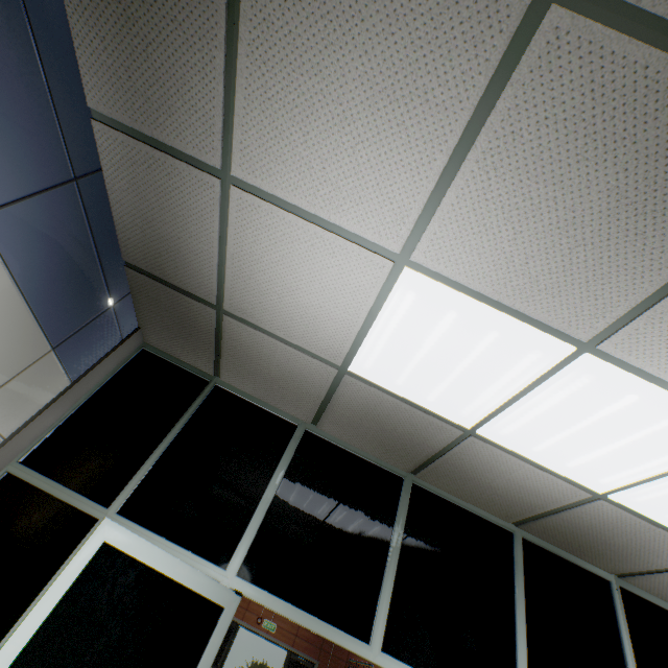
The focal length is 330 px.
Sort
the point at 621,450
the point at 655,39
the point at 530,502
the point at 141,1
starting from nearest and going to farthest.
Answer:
1. the point at 655,39
2. the point at 141,1
3. the point at 621,450
4. the point at 530,502

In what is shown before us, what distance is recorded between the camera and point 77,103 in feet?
5.48

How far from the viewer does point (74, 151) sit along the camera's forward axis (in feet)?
5.79

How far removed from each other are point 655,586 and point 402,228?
3815 mm

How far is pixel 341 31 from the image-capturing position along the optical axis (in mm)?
1182

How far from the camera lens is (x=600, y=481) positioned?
2.24m

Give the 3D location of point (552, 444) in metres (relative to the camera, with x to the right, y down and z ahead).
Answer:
(1.42, 0.71, 2.16)

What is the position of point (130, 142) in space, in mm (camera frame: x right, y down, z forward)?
(-1080, -1019, 1776)

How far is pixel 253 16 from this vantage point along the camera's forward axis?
48.8 inches

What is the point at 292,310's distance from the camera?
86.0 inches

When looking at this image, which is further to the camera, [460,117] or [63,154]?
[63,154]

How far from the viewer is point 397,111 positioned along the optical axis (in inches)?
50.3

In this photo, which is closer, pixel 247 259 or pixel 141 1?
pixel 141 1

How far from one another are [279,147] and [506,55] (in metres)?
0.92

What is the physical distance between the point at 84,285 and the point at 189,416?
1265 millimetres

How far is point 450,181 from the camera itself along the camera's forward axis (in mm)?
1384

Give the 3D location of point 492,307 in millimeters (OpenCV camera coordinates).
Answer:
(802, -135, 1693)

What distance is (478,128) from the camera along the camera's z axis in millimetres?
1238

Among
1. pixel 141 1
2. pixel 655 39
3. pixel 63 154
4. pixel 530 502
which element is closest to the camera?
pixel 655 39

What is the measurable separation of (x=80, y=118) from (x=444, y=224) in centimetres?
191

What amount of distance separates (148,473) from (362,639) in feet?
6.19

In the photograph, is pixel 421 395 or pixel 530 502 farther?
pixel 530 502

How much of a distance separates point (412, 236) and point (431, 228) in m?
0.10
